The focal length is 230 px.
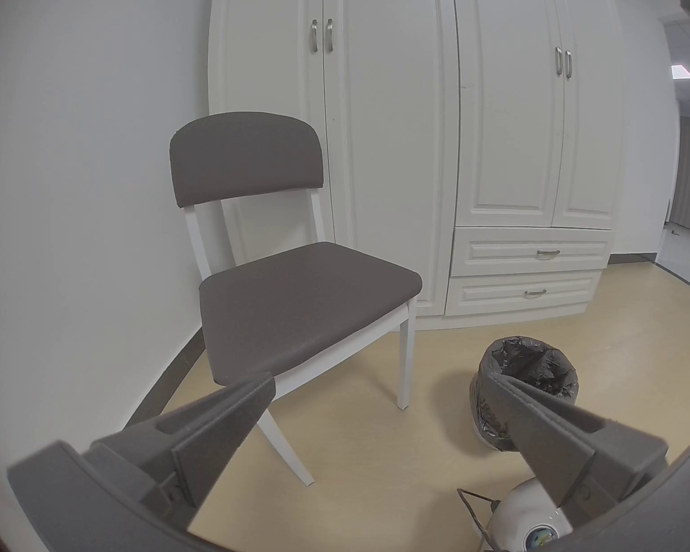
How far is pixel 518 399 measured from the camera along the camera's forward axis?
5.9 cm

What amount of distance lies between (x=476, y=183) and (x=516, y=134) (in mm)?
217

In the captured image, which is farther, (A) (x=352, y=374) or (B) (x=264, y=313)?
(A) (x=352, y=374)

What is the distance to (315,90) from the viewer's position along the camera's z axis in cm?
56.7

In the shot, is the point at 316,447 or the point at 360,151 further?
the point at 360,151

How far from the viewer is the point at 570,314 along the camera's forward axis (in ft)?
2.66

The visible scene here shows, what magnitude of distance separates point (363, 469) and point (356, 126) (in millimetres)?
924

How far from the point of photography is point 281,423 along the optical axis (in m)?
0.62

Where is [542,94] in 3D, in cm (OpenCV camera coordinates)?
(61.3, -58.3, 45.0)

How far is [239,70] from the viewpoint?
55.0 cm

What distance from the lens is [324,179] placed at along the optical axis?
687 millimetres

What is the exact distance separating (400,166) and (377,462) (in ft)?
2.69

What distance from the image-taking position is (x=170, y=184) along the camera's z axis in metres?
0.74

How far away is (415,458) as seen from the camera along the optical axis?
489mm

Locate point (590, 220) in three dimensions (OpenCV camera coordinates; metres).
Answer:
(0.960, -0.212, 0.598)

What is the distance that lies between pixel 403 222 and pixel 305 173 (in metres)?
0.34

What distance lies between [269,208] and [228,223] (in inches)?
6.93

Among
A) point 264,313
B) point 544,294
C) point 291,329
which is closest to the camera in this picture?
point 291,329

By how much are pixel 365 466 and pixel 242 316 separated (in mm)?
479

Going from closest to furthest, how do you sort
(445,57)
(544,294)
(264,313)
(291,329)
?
(291,329)
(264,313)
(445,57)
(544,294)

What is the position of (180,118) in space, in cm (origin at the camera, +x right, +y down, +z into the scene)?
(-66.6, -59.6, 70.8)

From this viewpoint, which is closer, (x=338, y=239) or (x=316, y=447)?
(x=316, y=447)

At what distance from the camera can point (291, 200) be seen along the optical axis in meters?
0.73
